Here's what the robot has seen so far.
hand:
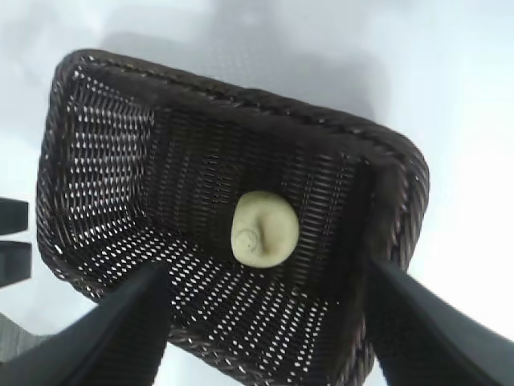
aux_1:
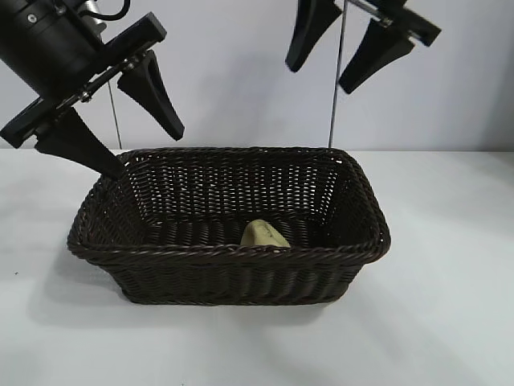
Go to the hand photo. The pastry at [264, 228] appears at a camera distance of 33.8 cm.
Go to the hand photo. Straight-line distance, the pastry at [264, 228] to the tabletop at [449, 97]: 16.8 cm.
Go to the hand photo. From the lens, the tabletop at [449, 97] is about 28.9 cm away.
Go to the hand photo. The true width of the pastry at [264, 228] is 5.7 cm.
